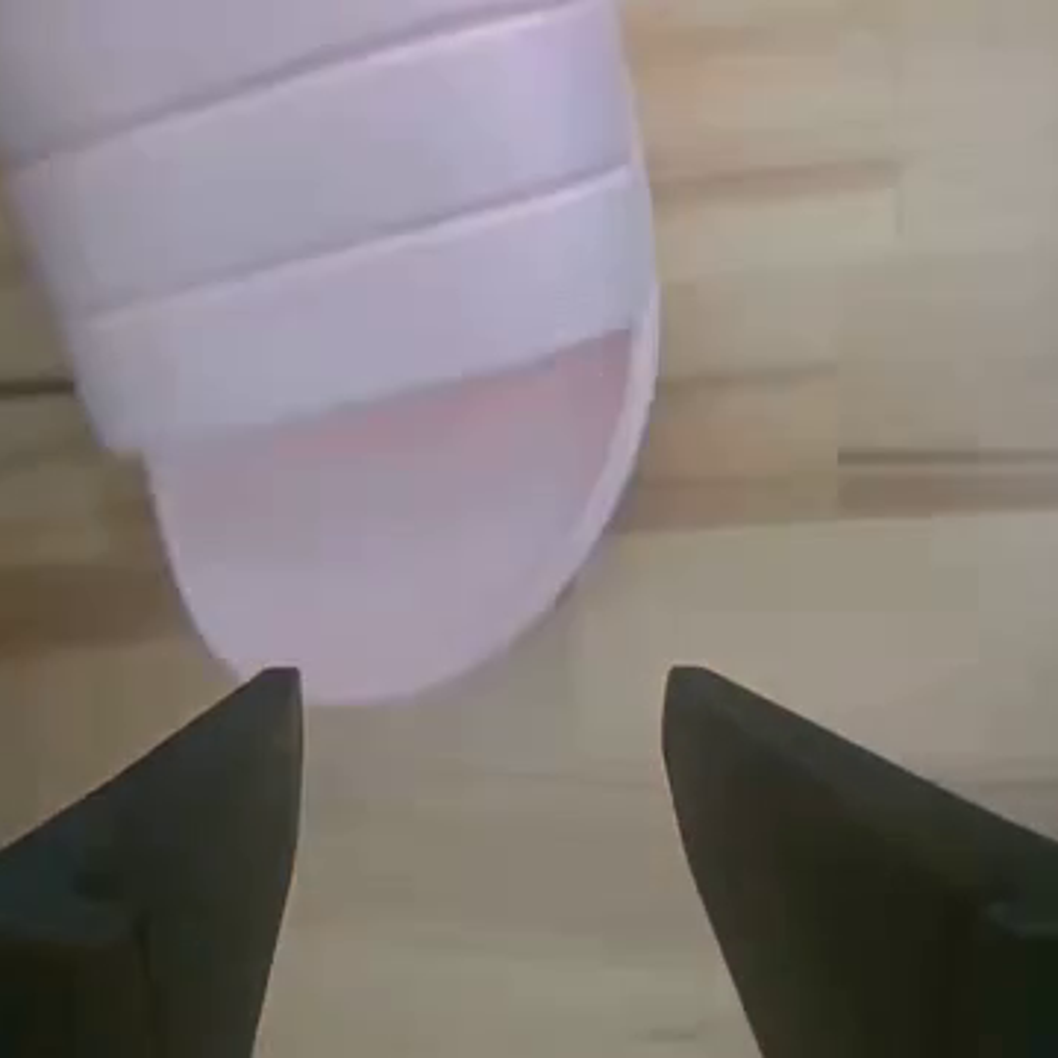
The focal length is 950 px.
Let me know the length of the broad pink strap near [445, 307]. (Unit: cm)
9.5 centimeters
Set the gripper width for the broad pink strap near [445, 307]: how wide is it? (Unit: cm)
2.3 centimeters
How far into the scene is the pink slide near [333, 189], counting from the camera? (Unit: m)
0.136 meters
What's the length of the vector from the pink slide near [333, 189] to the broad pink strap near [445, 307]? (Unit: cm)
2.4 centimeters
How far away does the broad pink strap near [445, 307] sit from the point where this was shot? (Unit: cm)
14.4 centimeters
